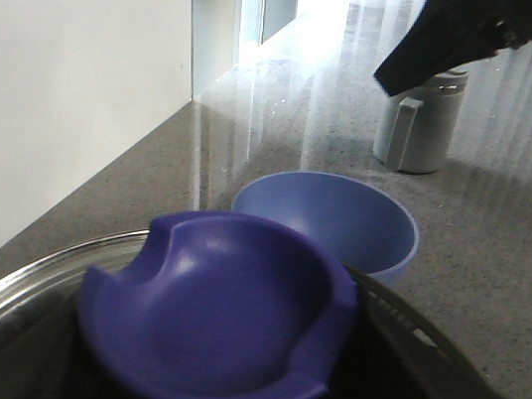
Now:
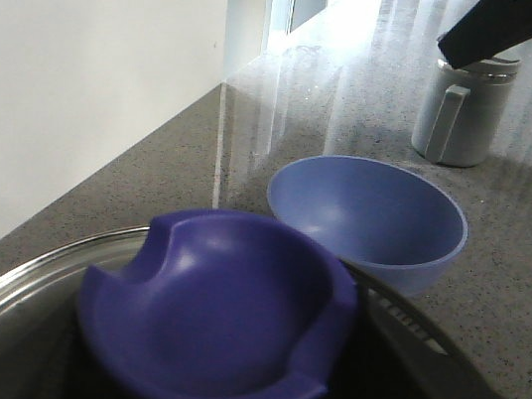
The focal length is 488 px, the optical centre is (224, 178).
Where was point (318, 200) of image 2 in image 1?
[283, 214]
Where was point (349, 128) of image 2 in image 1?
[315, 140]
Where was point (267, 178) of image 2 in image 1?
[234, 194]
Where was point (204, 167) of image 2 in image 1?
[175, 185]
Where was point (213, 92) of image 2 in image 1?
[183, 111]
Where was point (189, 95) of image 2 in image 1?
[158, 115]
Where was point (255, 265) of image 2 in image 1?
moved
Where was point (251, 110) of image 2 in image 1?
[220, 127]
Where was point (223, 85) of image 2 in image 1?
[193, 103]
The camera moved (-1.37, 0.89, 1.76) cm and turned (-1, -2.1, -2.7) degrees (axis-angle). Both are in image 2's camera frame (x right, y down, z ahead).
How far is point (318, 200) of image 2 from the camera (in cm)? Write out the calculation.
Same point in image 1: (283, 214)
Lens distortion: small
With the camera's turn undone = (283, 214) rotated by (1, 2.1, 2.7) degrees = (300, 209)
Shift in x = 300 − 318 = -18 px
Pixels from centre = 300 − 224 = 76 px
Depth = (focal length × move right − pixels from centre × move ahead) / shift = (488 × (-1.37) − 76 × 1.76) / (-18) = (-668.56 − 133.76) / (-18) = -802.32 / (-18) = 44.6 cm
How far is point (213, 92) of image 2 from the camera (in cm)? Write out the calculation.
Same point in image 1: (183, 111)
Lens distortion: small
With the camera's turn undone = (183, 111) rotated by (1, 2.1, 2.7) degrees = (204, 101)
Shift in x = 204 − 213 = -9 px, too small to triangulate
Estimated depth ≈ 70.7 cm
